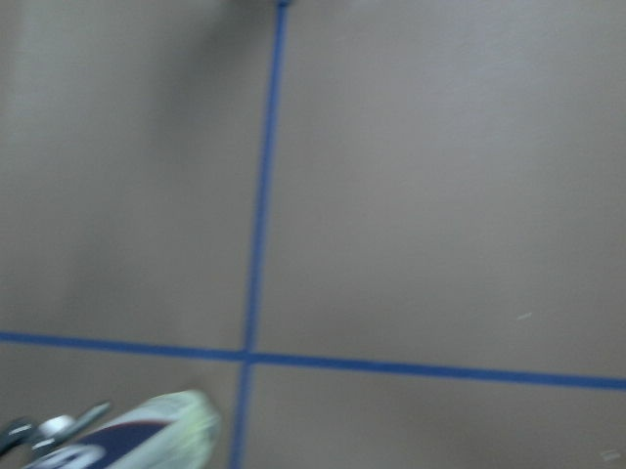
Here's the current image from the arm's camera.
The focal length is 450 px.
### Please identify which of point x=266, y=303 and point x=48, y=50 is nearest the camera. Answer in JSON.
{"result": "point x=266, y=303"}

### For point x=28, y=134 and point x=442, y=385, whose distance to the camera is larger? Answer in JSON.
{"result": "point x=28, y=134"}

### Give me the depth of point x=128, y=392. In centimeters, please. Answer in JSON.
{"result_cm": 44.6}

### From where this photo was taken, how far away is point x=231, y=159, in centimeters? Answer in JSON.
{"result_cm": 45.9}

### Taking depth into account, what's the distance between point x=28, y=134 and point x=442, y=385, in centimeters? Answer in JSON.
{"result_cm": 50.3}

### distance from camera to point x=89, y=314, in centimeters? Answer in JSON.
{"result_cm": 46.2}

